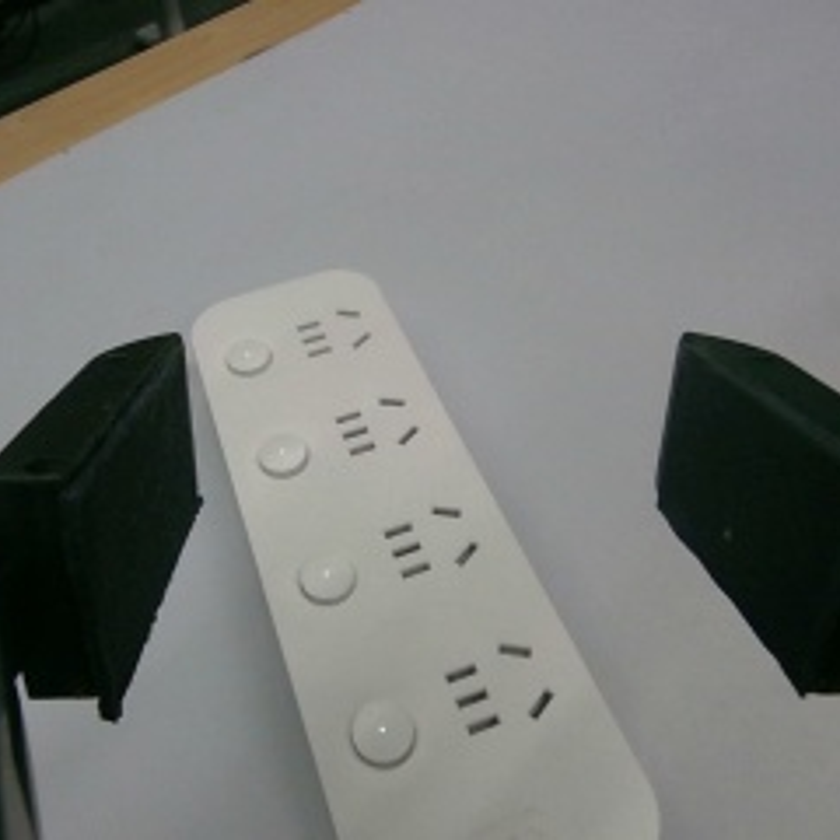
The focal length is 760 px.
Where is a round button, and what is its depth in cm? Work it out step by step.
Pixel: (383, 733)
Opposite edges: (351, 735), (414, 735)
Size in pixels = 414 - 351 = 63 px
Physical size ≈ 1.5 cm
Distance from the camera = focal length · physical size / size in pixels = 760 · 1.5 / 63 = 18.1 cm
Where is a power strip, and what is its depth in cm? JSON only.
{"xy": [470, 743], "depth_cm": 17.4}
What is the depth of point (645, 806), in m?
0.163
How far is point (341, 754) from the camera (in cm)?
17.4
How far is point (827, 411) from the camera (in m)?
0.084
